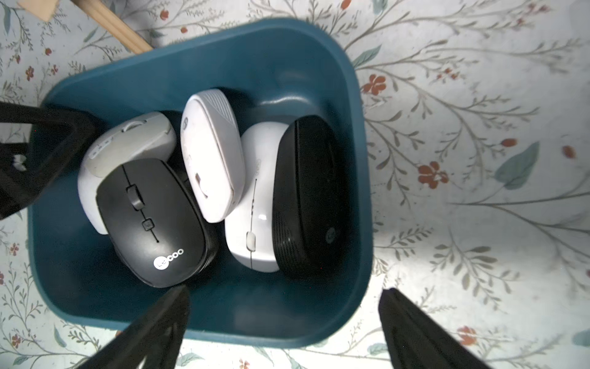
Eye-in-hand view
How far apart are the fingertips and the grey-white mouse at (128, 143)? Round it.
0.16 m
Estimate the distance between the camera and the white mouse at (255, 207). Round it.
0.15 m
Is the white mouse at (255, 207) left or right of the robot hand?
Left
